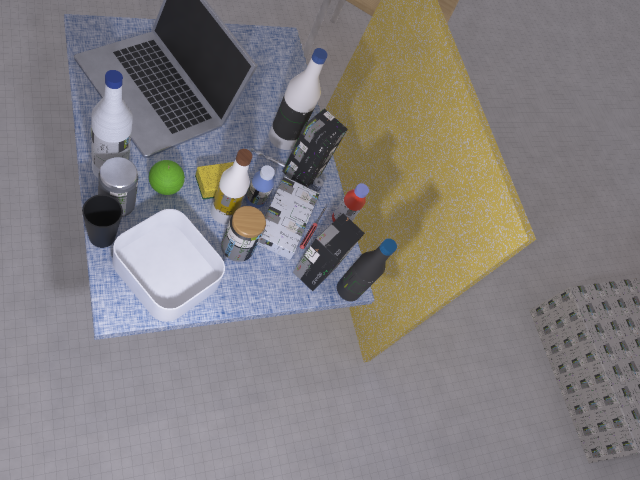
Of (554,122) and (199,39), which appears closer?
(199,39)

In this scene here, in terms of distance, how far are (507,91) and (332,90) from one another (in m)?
0.895

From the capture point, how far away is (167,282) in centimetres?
126.8

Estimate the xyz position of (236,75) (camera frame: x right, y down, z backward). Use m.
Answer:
(-0.190, -0.374, -1.394)

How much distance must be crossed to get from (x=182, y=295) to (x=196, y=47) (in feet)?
1.971

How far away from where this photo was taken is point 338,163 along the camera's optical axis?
6.784 ft

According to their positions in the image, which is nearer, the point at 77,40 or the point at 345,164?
the point at 77,40

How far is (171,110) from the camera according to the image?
145.1cm

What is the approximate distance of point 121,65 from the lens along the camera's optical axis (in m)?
1.465

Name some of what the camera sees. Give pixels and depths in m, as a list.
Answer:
- bottle (298, 103): 1.369 m
- box (328, 251): 1.229 m

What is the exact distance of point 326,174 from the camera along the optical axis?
1527 mm

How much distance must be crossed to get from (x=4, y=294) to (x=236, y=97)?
0.919 meters

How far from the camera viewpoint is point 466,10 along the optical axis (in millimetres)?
3029

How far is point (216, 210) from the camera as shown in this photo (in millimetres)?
1340

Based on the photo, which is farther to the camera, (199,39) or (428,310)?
(428,310)

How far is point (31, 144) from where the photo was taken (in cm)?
198.0

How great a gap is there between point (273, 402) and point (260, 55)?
100.7cm

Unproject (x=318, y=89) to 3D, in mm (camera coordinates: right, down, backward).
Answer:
(-3, -335, -1362)
